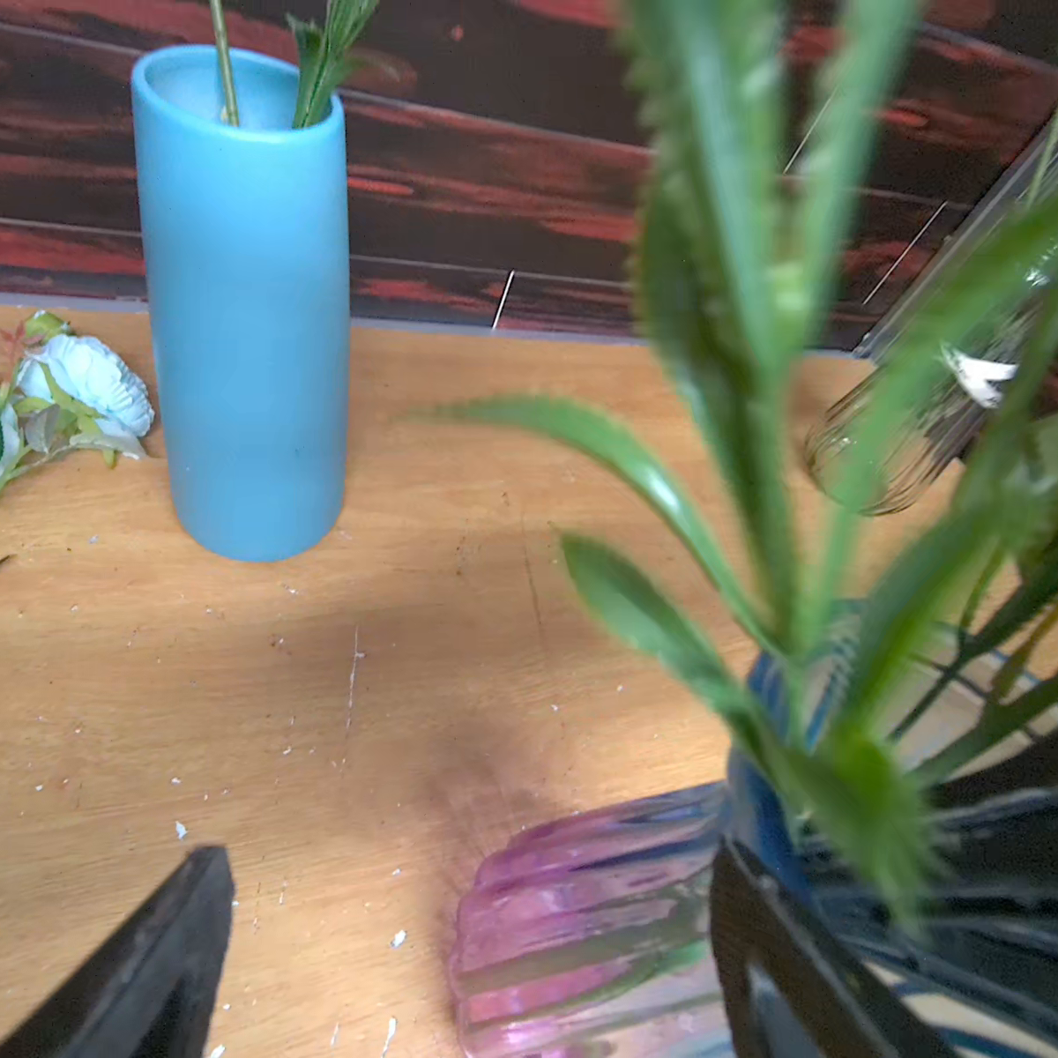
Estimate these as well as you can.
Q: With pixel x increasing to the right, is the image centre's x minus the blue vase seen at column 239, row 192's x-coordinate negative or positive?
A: positive
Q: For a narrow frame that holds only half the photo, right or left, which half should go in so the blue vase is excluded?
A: right
